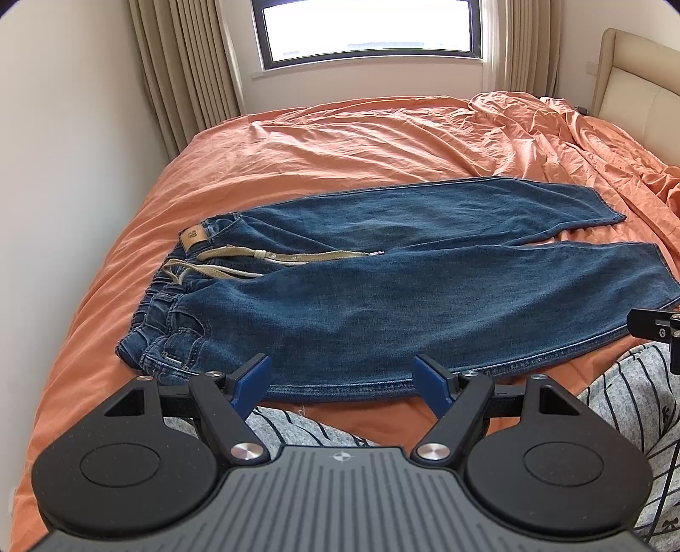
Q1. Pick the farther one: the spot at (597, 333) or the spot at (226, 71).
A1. the spot at (226, 71)

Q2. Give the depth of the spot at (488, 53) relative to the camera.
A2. ~149.8 centimetres

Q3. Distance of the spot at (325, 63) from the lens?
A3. ~155.6 centimetres

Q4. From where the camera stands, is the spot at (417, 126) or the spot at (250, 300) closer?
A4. the spot at (250, 300)

